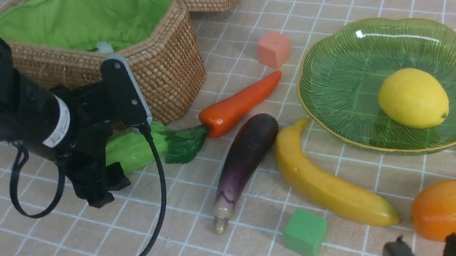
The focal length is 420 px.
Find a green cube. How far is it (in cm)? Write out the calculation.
Pixel: (305, 230)
Edge pixels: (295, 252), (314, 214)
Size in the image = sqrt((314 - 295)^2 + (252 - 214)^2) = 42 px
True size: about 4.6 cm
Depth = focal length * true size / size in the image = 420 * 4.6 / 42 = 46.0 cm
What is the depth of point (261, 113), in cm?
53.9
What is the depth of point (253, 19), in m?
0.718
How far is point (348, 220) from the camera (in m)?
0.466
